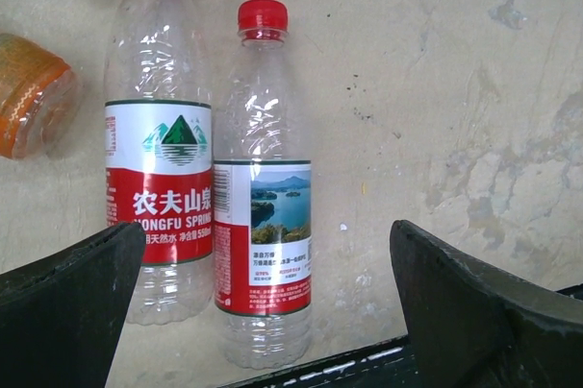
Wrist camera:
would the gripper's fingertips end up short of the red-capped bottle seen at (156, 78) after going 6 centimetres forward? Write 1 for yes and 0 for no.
1
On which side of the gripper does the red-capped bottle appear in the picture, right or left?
left
